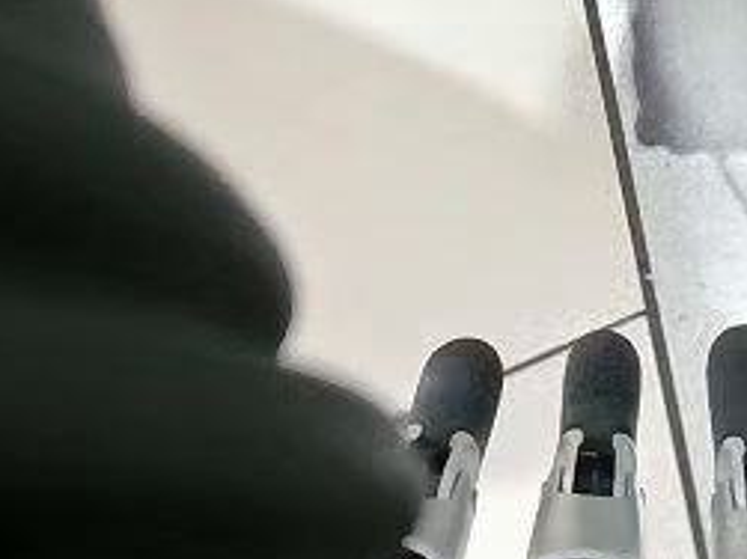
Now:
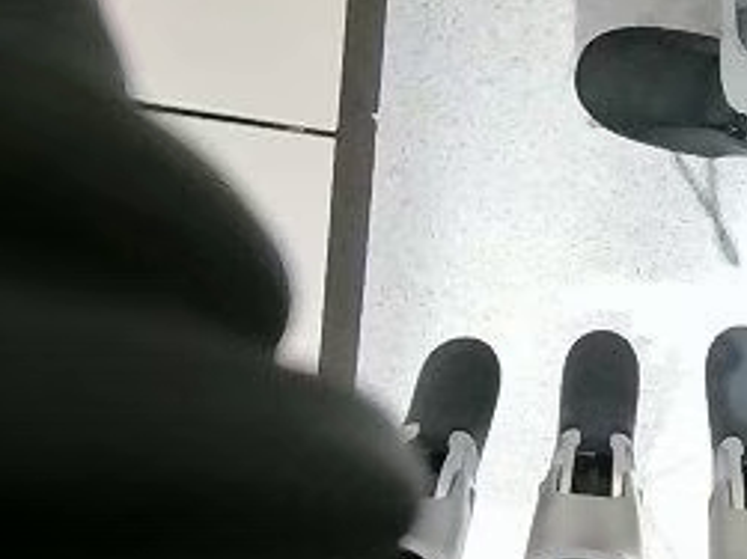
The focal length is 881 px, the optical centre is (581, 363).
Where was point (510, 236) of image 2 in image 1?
out of view
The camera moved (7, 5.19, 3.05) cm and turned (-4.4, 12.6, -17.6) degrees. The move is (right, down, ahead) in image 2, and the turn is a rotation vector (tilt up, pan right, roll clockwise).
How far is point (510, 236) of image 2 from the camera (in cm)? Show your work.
Same point in image 1: out of view, so can't triangulate
Depth ~ 56.1 cm
